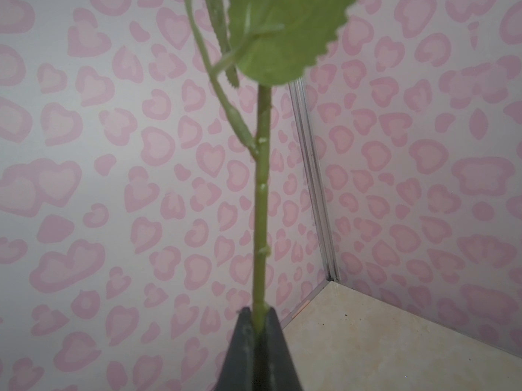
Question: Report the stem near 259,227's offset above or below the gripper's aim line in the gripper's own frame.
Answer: Up 36 millimetres.

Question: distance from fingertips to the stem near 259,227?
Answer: 36 millimetres.

